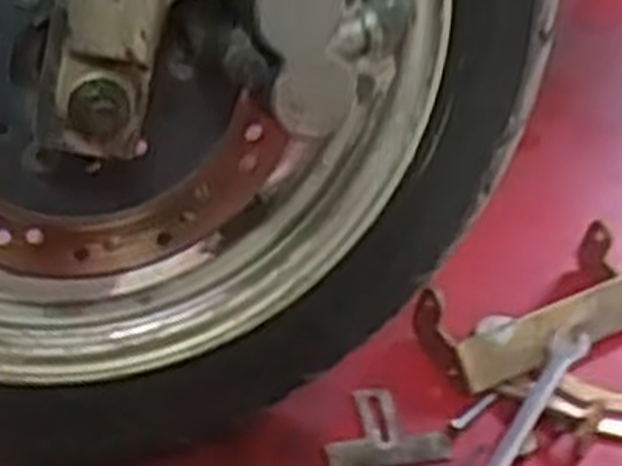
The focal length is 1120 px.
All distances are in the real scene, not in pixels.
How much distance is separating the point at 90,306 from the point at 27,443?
75 millimetres

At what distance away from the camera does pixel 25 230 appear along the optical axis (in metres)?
0.467

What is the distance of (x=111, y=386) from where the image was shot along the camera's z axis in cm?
54.2

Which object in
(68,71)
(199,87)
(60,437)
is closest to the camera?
(68,71)

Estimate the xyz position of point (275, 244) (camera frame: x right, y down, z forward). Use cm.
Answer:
(-1.8, 0.6, 55.3)

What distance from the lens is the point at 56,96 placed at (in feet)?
1.329

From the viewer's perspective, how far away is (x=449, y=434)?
2.087ft

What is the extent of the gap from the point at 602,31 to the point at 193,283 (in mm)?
493

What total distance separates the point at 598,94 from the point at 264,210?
39.4cm

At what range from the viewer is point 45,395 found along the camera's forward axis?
0.533 m

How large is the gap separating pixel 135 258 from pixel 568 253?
0.360 meters

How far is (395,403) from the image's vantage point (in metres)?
0.652

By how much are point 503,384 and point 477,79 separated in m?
0.210

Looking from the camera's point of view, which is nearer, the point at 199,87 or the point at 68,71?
the point at 68,71

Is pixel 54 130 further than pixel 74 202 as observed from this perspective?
No

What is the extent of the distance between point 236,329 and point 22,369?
10.6cm

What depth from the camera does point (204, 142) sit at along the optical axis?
1.572ft

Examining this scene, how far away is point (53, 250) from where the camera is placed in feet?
1.568

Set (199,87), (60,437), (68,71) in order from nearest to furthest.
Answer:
(68,71), (199,87), (60,437)

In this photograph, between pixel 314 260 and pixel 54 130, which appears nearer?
pixel 54 130

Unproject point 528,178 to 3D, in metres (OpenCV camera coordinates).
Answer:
(0.147, -0.037, 0.785)

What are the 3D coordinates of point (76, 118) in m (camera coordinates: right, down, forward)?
(-0.087, -0.042, 0.411)

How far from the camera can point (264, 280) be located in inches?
21.69
